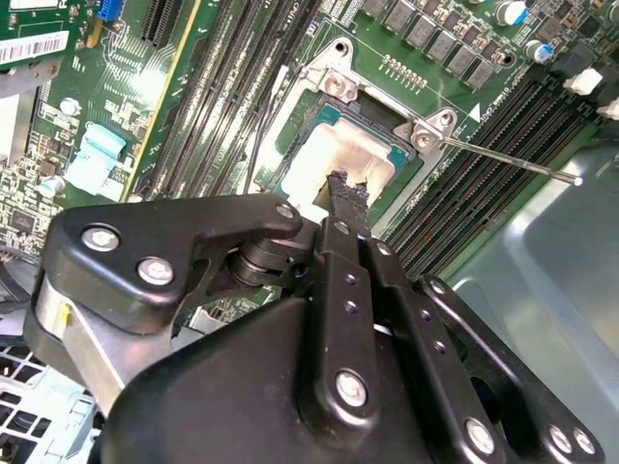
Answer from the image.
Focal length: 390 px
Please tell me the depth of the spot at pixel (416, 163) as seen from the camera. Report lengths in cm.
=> 18.2 cm
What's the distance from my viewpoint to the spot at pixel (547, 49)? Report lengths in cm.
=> 14.9 cm
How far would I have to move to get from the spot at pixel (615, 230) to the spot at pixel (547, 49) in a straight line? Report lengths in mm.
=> 76 mm
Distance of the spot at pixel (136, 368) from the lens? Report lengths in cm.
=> 6.3 cm
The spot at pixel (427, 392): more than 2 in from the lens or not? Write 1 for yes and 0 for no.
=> 1
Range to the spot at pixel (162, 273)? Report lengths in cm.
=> 7.0 cm
